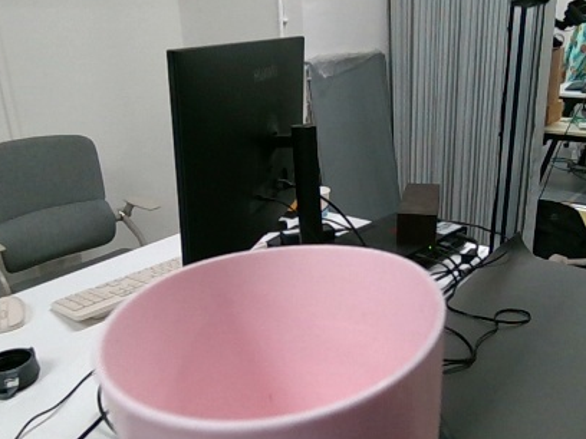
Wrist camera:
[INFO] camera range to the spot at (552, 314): 0.929m.
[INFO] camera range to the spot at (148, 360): 0.125m.
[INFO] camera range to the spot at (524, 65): 1.094m.
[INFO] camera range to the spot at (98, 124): 2.379m.
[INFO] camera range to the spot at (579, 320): 0.907m.
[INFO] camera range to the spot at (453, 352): 0.839m.
